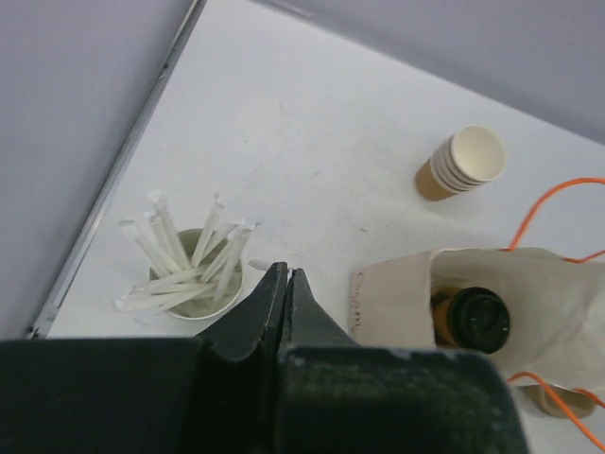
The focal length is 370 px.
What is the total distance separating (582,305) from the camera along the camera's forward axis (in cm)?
40.8

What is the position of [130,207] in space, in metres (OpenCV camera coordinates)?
(-0.259, -0.036, 0.565)

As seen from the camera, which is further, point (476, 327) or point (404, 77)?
point (404, 77)

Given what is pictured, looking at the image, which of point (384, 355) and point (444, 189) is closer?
point (384, 355)

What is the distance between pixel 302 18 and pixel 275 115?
21.8 centimetres

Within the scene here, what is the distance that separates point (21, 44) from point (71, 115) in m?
0.120

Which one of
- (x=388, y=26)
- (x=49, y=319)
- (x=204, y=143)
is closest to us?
(x=49, y=319)

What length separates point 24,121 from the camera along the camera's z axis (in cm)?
38.7

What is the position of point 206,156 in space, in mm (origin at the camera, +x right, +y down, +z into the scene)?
(-153, -122, 605)

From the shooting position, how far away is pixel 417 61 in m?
0.718

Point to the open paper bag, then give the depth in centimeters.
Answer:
(397, 303), 41.5 centimeters

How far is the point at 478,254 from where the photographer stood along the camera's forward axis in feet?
1.290

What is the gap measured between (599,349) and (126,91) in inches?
27.66

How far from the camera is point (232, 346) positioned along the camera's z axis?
71 mm

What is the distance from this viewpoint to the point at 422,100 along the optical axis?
2.314 ft

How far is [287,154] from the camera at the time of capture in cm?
63.0

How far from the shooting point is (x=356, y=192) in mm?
636

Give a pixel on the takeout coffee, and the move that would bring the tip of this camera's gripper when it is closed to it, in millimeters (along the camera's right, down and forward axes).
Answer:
(477, 320), offset (239, 100, 337)

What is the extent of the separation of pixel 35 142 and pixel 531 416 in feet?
2.642
